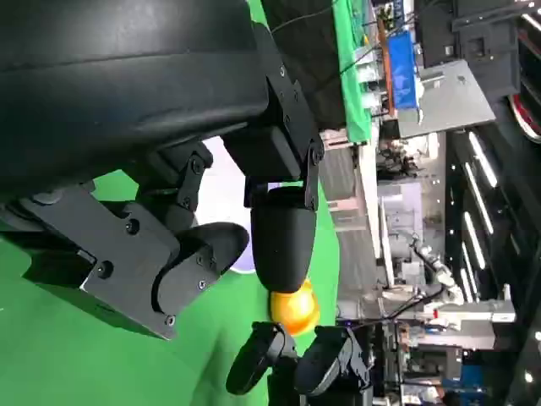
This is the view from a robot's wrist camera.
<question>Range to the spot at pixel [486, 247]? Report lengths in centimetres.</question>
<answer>Seen from the camera, the spot at pixel [486, 247] lies at a depth of 473.1 centimetres.</answer>
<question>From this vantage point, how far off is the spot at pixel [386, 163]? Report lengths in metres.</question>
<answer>The spot at pixel [386, 163] appears at a camera distance of 5.011 metres.</answer>
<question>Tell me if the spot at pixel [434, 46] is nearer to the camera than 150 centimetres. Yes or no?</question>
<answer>no</answer>
